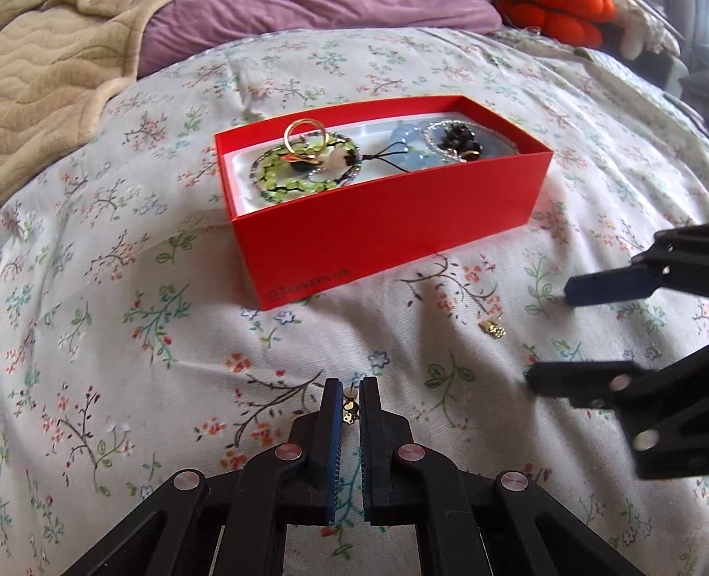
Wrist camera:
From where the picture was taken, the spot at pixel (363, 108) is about 18.5 cm away.
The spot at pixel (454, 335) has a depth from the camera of 14.6 cm.
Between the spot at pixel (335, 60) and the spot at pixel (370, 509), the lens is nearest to the spot at pixel (370, 509).
